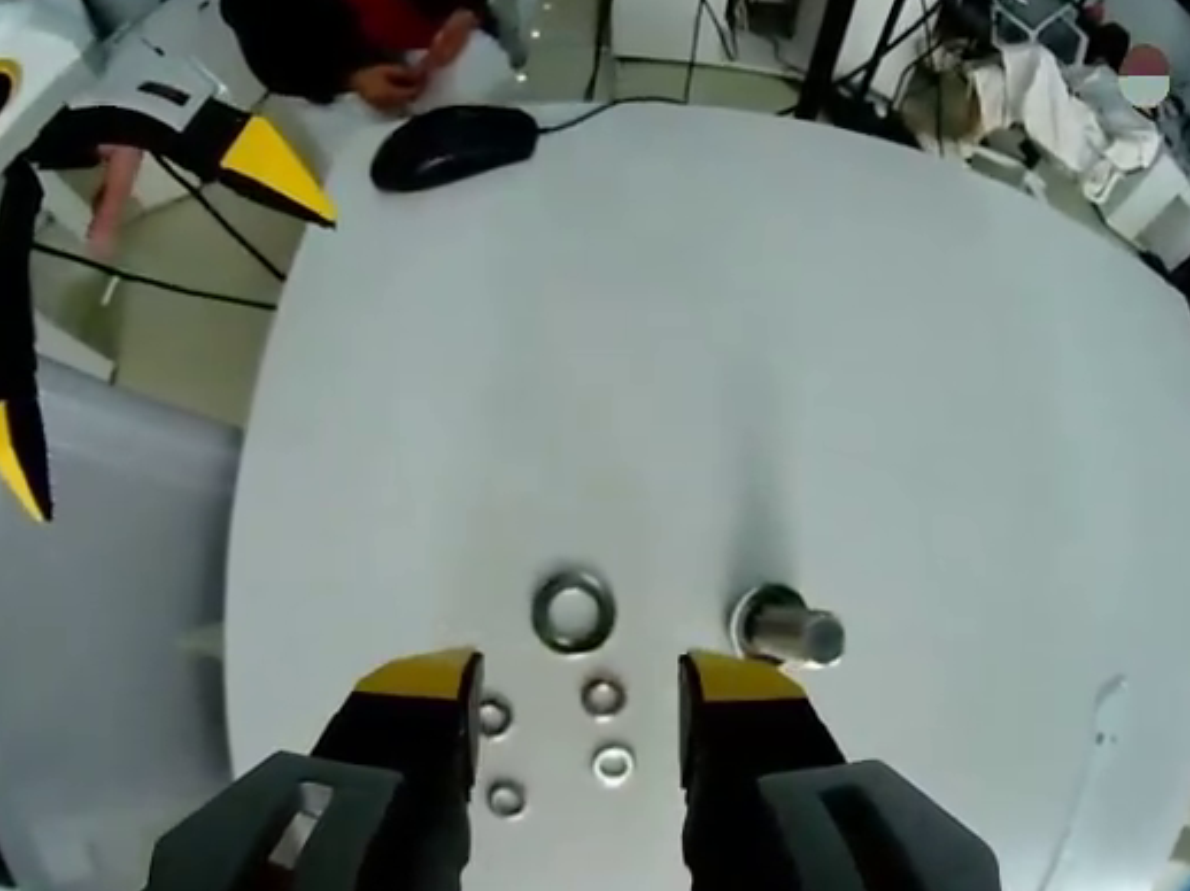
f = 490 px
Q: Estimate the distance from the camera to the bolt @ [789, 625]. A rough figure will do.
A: 14 cm
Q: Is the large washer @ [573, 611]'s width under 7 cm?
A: yes
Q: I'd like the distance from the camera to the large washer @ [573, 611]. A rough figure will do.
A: 20 cm
